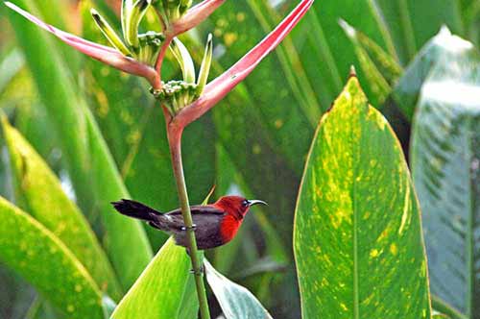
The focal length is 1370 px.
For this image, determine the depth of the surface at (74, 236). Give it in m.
About 1.445 m.
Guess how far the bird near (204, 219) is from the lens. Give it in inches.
About 38.6 in.
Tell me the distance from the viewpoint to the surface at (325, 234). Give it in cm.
About 102.6 cm.
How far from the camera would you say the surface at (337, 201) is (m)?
About 1.014 m.
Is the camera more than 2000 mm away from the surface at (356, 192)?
No.
